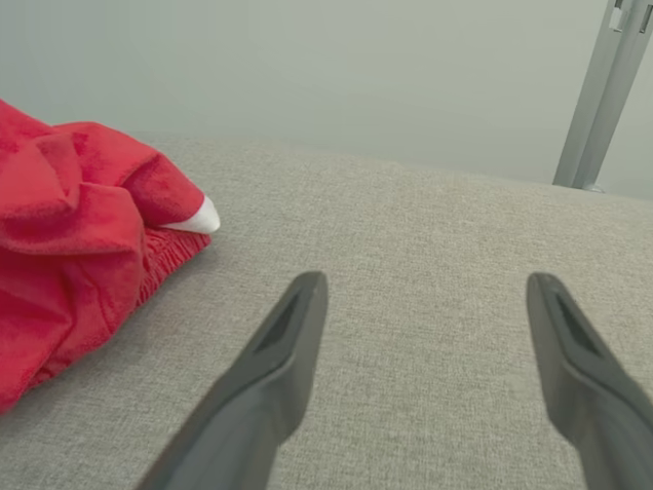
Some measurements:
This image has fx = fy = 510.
Give me the depth of point (x=469, y=326). Tell me briefly. -> It's 0.256 m away.
What distance separates point (x=131, y=431) from the camera? Tell me briefly. -> That's 0.210 m.
What depth does the camera see point (x=135, y=200) at? Tell me briefly. -> Estimated at 0.251 m.
Camera-wise, point (x=40, y=46) or point (x=391, y=178), which is closer? Tell me briefly. -> Point (x=391, y=178) is nearer.
How far is it from point (x=40, y=46) over to point (x=60, y=311)? Tell me briefly. -> It comes to 0.730 m.
